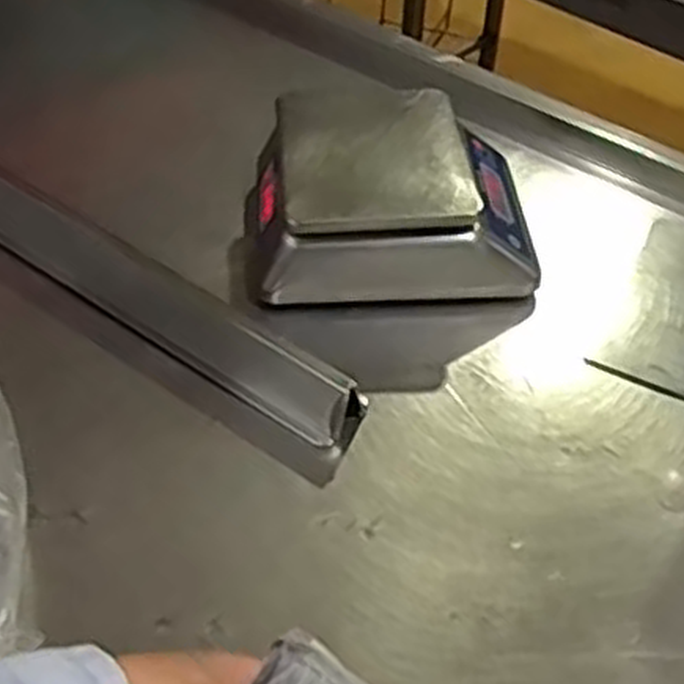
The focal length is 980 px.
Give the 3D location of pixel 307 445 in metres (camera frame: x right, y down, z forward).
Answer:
(-0.027, 0.086, 0.845)

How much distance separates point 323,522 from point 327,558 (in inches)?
1.33

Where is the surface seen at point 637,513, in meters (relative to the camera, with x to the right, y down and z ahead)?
(0.246, 0.142, 0.807)

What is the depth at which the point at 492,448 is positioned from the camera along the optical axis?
33.51 inches

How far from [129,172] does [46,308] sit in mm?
382

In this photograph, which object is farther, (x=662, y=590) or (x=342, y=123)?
(x=342, y=123)

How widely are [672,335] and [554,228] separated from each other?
8.17 inches

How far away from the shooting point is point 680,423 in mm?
871

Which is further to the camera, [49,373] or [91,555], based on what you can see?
[49,373]

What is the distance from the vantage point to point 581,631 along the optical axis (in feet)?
2.402

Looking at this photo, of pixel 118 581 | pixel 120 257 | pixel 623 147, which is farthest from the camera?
pixel 623 147

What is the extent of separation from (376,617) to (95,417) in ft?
0.970

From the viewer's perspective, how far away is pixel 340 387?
2.730 ft

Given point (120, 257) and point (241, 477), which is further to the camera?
point (120, 257)

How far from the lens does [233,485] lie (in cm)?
81.0

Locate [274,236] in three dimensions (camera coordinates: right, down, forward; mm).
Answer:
(-64, -104, 963)

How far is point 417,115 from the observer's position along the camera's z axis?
1.044 metres

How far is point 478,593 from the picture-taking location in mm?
749

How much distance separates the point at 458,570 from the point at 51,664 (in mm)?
349

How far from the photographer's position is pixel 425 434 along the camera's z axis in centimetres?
85.6

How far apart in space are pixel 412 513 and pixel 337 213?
11.24 inches

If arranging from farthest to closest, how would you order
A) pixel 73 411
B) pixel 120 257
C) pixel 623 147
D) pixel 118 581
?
pixel 623 147 → pixel 120 257 → pixel 73 411 → pixel 118 581

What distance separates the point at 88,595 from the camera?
28.89 inches
